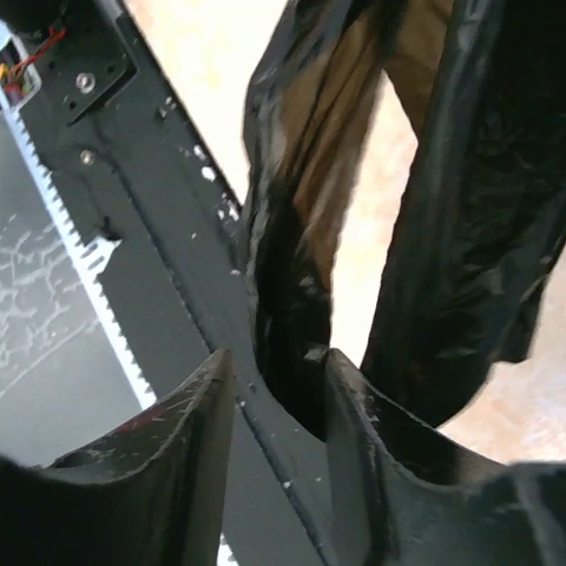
Question: am I lined up on the bag at column 480, row 252 to within 40 mm
Answer: no

